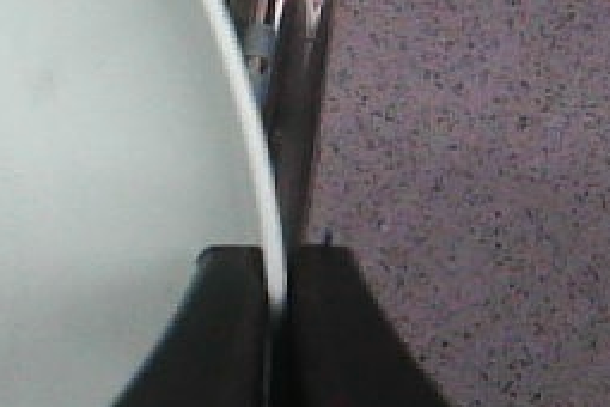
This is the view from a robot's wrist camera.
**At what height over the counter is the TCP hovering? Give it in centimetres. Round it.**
27 centimeters.

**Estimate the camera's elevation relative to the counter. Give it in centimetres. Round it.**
39 centimeters.

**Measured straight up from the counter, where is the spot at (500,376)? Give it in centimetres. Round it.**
0 centimeters.

